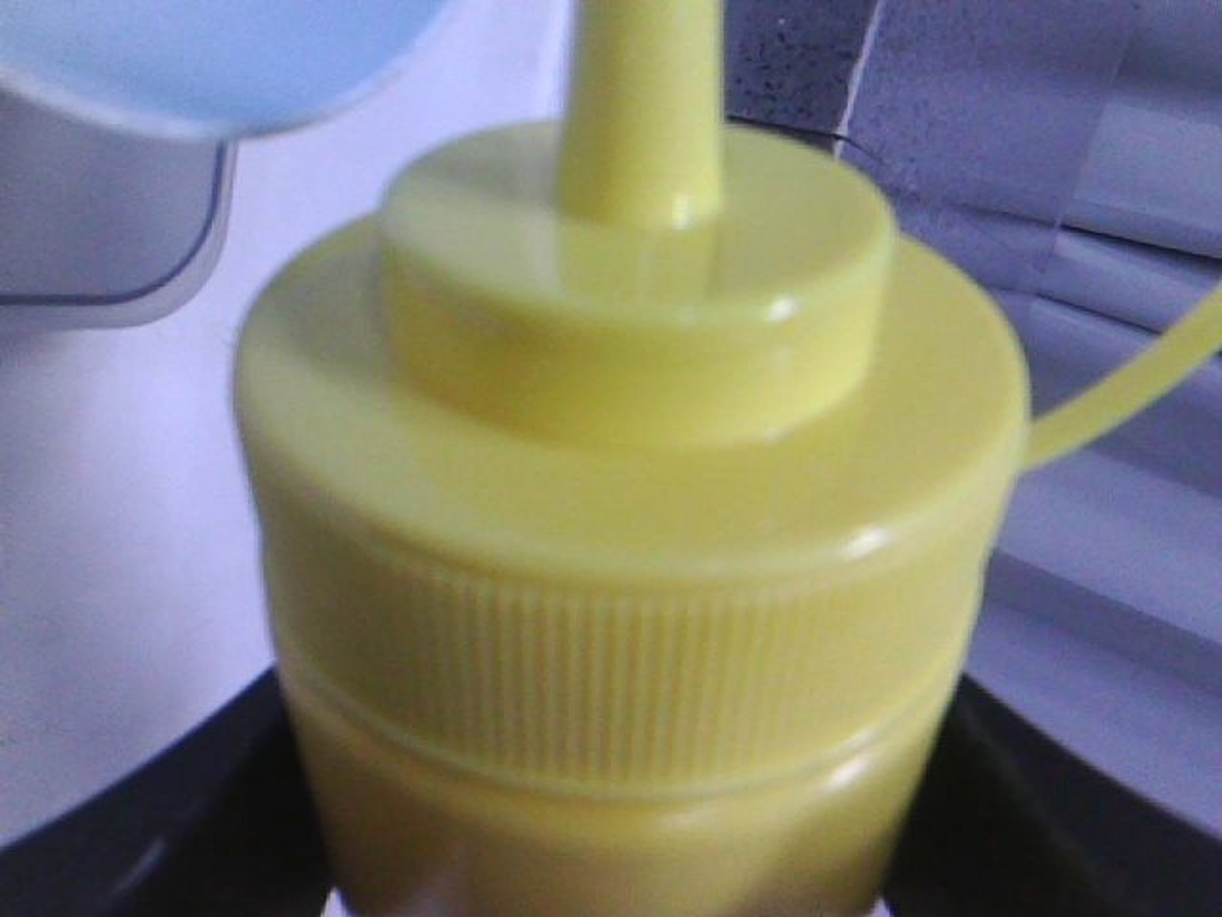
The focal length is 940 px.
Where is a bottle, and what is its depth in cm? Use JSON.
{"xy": [634, 444], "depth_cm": 6.2}
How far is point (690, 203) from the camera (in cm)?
6.8
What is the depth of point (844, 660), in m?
0.06
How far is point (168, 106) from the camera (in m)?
0.07
